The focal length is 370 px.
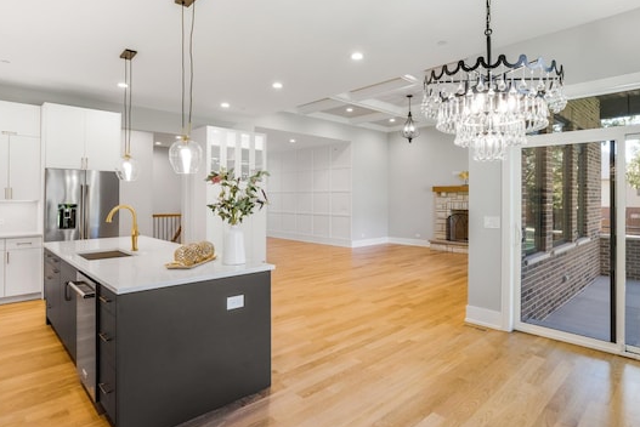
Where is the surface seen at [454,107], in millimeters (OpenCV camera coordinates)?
(973, -768, 2588)

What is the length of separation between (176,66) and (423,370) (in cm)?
422

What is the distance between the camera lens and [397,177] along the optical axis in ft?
34.0

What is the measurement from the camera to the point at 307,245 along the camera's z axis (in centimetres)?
1024

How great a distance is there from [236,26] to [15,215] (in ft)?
14.5

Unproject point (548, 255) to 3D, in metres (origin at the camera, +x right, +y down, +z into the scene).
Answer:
(2.46, 0.45, 3.92)

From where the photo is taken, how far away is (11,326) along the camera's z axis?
164 inches

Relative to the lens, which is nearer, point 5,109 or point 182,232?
point 5,109

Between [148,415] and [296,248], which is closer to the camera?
[148,415]

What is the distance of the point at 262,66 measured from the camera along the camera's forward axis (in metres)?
4.48

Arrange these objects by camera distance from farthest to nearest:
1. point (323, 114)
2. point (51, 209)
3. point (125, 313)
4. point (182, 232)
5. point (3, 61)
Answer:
point (323, 114) → point (182, 232) → point (51, 209) → point (3, 61) → point (125, 313)

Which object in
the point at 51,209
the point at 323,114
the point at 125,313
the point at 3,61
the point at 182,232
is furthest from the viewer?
the point at 323,114

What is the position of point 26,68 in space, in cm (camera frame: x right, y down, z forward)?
(-354, -176, 451)

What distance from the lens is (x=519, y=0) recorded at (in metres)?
2.79

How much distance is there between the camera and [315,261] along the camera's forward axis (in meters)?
7.80

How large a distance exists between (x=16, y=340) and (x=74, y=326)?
135 centimetres

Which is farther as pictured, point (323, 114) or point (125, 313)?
point (323, 114)

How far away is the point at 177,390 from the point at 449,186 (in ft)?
26.3

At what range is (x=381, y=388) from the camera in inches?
108

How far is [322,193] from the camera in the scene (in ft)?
34.4

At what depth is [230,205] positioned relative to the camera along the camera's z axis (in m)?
2.58

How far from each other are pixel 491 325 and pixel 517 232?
1027mm

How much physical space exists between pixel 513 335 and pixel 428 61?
3.13 meters
